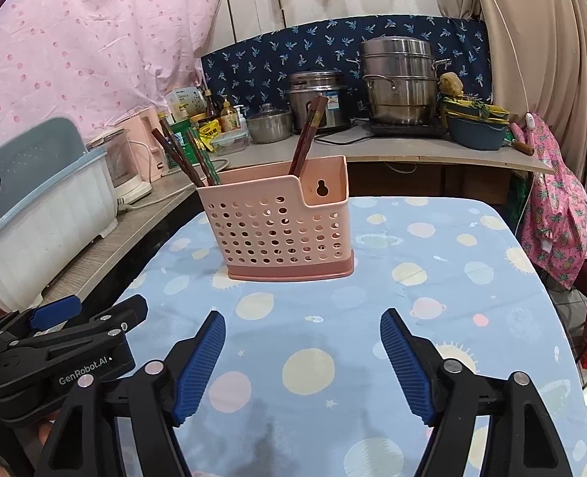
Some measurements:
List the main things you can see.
Pink basket, chopsticks, dotted tablecloth, pots, bottles, curtains, robot grippers

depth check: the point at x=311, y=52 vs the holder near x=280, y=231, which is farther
point at x=311, y=52

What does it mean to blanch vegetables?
Boil them briefly, then cool them quickly

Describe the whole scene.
A pink plastic basket holding chopsticks stands on a table with a light blue, dotted cloth. Behind it, a counter holds metal pots, a steamer, bottles and bowls in front of a dark blue patterned cloth. Black robot grippers with blue parts reach in from the bottom of the view.

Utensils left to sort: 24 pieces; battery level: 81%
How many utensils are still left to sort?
24 pieces

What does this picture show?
It shows robot grippers in front of a table with a pink utensil basket, in a kitchen area with pots on the counter.

